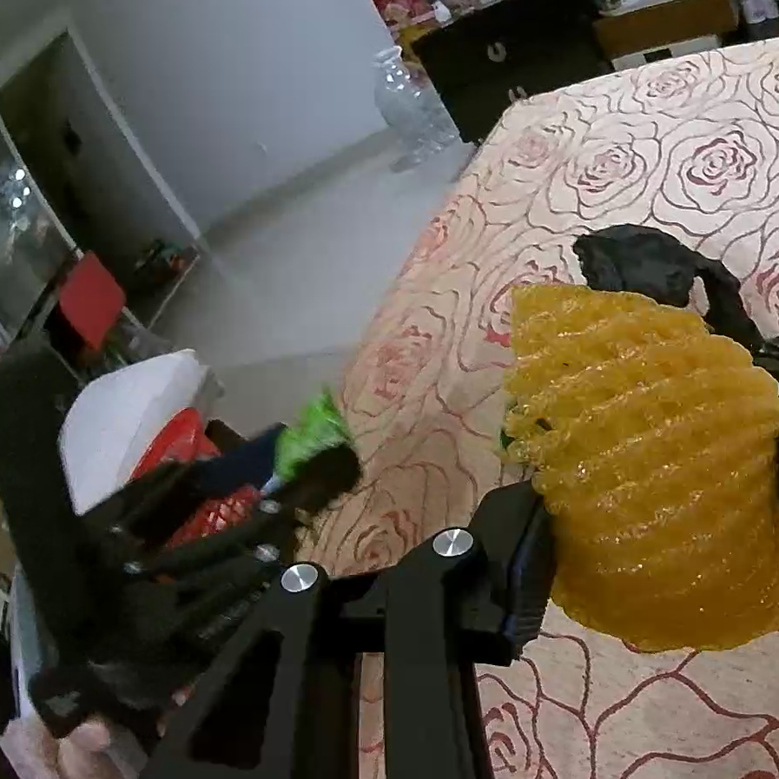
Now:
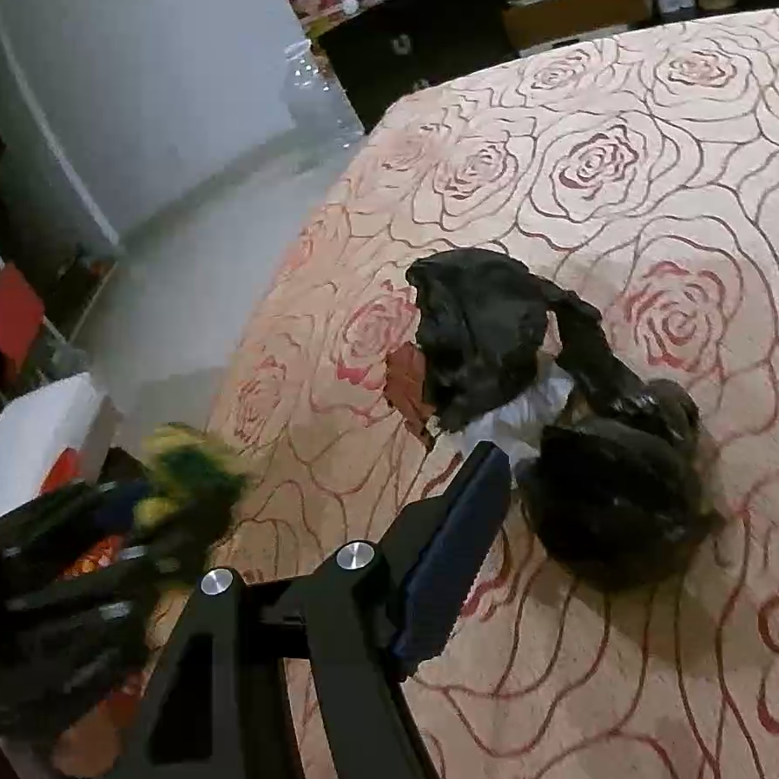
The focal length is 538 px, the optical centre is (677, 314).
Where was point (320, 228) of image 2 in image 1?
[452, 217]
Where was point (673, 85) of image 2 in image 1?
out of view
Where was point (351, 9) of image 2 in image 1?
[443, 17]
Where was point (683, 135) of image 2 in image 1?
out of view
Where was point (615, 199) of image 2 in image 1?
[740, 194]
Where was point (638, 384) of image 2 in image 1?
[773, 338]
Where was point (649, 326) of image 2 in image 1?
[778, 296]
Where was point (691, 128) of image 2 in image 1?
out of view
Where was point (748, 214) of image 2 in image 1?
out of view
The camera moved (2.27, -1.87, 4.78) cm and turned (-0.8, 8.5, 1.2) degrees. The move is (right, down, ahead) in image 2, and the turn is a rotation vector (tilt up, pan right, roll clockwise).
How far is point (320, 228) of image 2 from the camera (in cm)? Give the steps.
Match in image 1: (452, 217)
Lens distortion: too large to triangulate
Depth ≈ 36.2 cm
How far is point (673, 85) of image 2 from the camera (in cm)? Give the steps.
Match in image 1: out of view, so can't triangulate
Depth ≈ 38.1 cm
